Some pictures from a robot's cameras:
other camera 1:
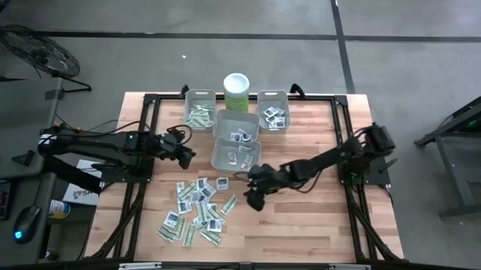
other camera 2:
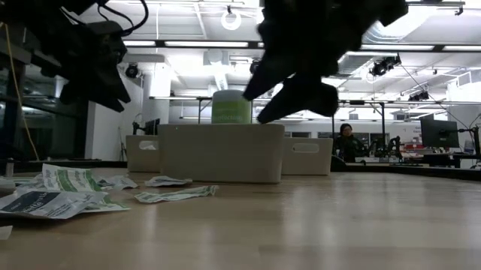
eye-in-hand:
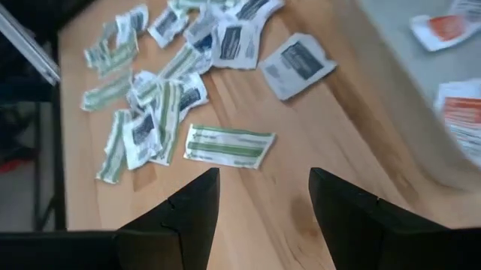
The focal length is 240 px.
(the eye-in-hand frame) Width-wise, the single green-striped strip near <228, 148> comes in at 3.3 cm.
